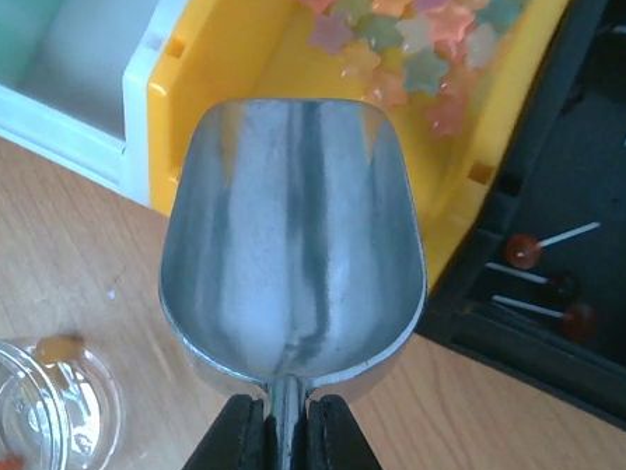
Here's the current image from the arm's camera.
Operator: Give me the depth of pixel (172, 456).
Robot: 25.6 cm
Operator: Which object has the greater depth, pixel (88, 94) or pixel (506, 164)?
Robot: pixel (88, 94)
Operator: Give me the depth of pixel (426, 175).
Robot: 25.4 cm
